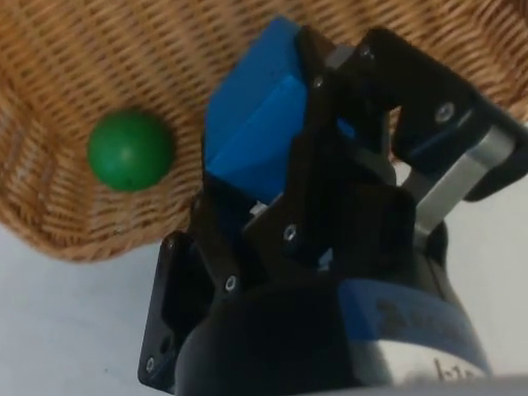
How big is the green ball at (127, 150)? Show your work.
True size ≈ 4.4 cm
Opposite edges: (87, 150), (174, 150)
Size in pixels = 174 - 87 = 87 px
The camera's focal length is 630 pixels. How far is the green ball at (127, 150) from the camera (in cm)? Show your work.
Distance = focal length × true size / size in pixels = 630 × 4.4 / 87 = 31.9 cm
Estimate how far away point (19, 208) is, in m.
0.342
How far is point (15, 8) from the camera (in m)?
0.316
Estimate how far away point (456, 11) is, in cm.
29.4
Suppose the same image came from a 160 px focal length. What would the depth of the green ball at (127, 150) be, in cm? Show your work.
Distance = focal length × true size / size in pixels = 160 × 4.4 / 87 = 8.1 cm
